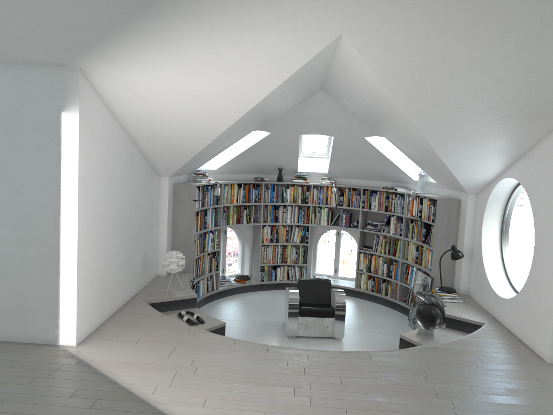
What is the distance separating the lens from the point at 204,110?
16.3 feet

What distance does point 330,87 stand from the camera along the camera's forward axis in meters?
6.27

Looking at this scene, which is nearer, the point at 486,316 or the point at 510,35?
the point at 510,35

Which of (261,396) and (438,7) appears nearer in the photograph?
(438,7)

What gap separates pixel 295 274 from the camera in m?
9.15

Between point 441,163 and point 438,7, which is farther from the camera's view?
point 441,163

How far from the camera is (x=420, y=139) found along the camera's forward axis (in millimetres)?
5479

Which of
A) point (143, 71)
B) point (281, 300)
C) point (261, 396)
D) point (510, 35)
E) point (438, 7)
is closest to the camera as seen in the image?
point (438, 7)

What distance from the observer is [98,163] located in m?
4.85

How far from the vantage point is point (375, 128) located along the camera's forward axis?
702 centimetres

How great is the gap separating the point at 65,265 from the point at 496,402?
3.96 meters

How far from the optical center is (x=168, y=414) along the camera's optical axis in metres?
3.50

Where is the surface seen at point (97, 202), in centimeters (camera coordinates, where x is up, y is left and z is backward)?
(-9, 183, -488)

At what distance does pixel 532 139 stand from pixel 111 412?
477cm

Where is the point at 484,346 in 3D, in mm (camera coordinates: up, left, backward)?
(-1626, -2206, -5073)

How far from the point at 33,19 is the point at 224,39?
58.5 inches

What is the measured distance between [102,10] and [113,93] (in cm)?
129

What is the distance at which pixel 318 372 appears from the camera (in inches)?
169

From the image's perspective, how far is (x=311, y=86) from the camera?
594 cm

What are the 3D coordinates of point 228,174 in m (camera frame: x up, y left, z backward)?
(0.33, 0.88, -8.72)

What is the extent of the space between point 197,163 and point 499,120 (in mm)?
4327

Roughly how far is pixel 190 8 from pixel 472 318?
4899 millimetres

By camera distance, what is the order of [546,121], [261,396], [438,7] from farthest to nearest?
[546,121]
[261,396]
[438,7]
